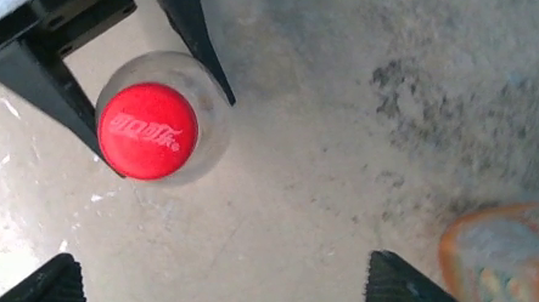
Out of the orange bottle at (528, 274) and the red cap at (146, 130), the one further from the camera is the orange bottle.
A string stretched from the red cap at (146, 130) to the orange bottle at (528, 274) would measure 26 cm.
Side to side, the width of the red cap at (146, 130) is about 3 cm.
